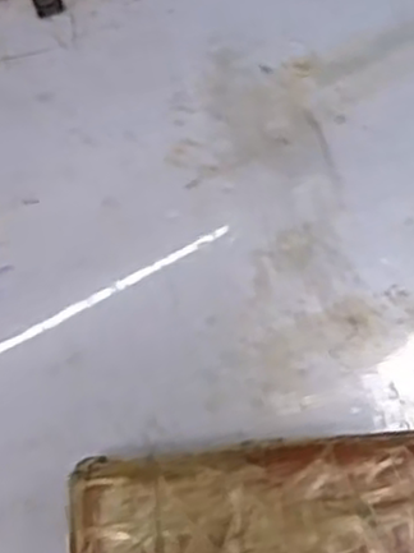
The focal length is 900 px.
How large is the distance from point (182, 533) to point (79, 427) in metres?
0.04

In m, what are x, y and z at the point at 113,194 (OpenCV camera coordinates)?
(-0.025, -0.022, 0.246)

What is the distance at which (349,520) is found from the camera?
21.4cm

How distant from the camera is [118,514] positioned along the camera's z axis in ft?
0.72

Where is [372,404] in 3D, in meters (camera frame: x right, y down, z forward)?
(0.042, 0.032, 0.235)

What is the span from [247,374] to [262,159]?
0.192 ft

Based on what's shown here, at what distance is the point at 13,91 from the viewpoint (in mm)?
254

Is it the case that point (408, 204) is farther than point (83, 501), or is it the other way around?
point (408, 204)

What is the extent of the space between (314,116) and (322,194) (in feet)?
0.08

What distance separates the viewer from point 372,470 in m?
0.22

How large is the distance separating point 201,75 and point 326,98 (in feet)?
0.12

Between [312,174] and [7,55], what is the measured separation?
0.10 meters

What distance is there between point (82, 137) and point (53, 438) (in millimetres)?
79

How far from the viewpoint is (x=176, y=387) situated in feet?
0.78

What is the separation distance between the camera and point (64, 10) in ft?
0.86

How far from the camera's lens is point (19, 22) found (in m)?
0.26

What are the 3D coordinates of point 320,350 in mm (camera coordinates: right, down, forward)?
(29, 19, 238)

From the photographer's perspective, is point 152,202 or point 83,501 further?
point 152,202

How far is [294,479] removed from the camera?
0.713ft

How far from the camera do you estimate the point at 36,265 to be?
0.24 metres

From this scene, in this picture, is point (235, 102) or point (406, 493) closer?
point (406, 493)
